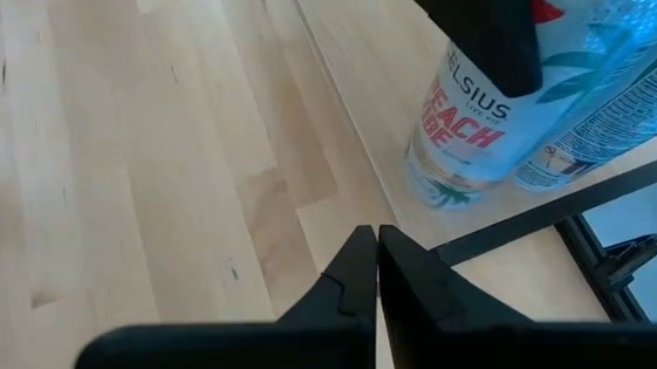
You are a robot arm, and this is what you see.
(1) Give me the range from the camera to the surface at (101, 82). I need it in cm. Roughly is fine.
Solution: 41 centimeters.
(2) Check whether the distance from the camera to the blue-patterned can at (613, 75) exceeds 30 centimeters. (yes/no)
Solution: No.
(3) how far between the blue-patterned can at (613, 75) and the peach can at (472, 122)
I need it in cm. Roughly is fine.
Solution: 5 centimeters.
